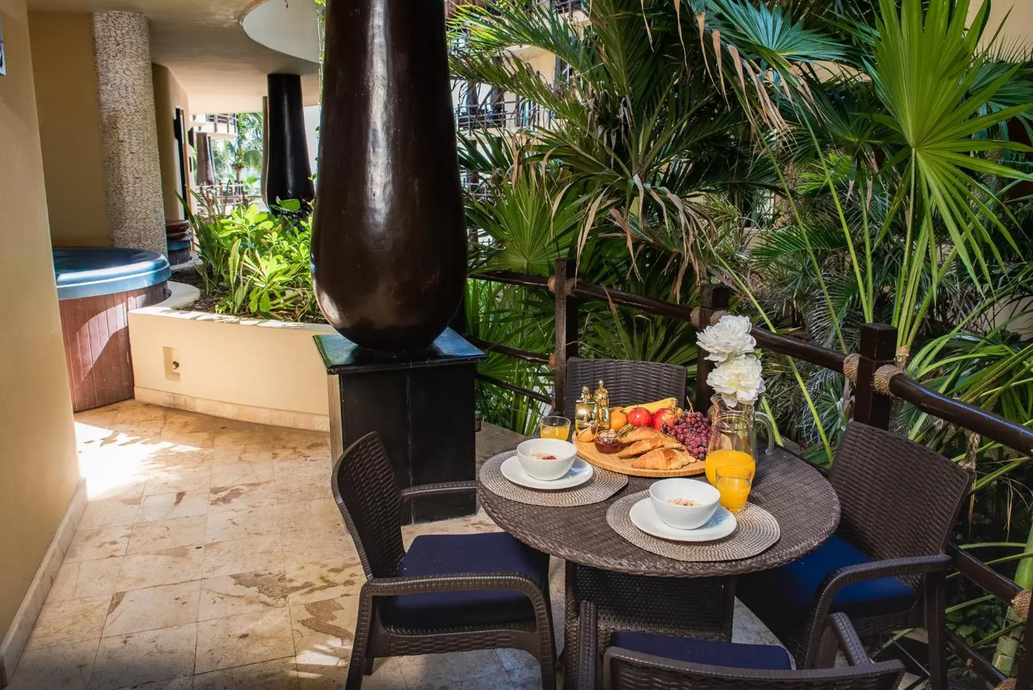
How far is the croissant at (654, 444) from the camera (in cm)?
212.7
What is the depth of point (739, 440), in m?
1.960
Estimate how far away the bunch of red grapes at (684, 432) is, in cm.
217.6
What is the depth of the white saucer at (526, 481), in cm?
202.0
